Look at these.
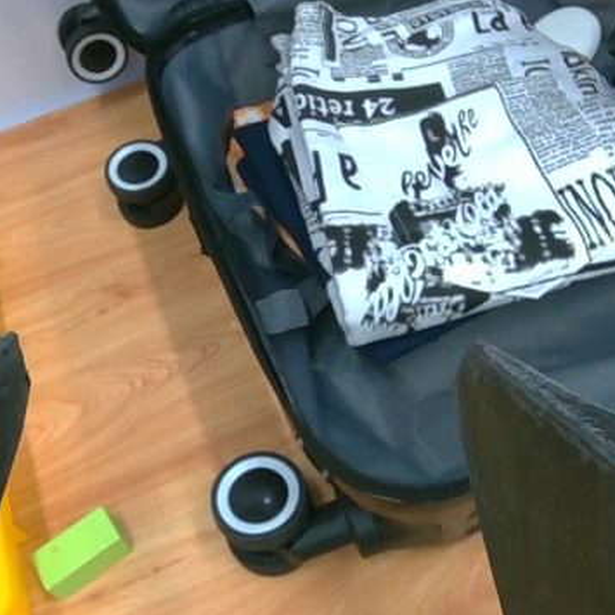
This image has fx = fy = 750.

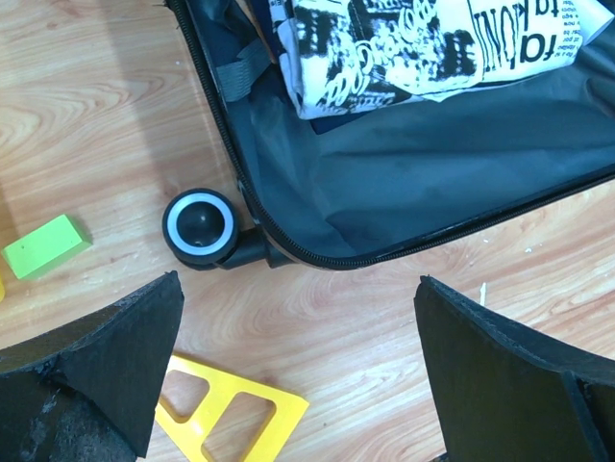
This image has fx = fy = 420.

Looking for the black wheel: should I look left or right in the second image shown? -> Left
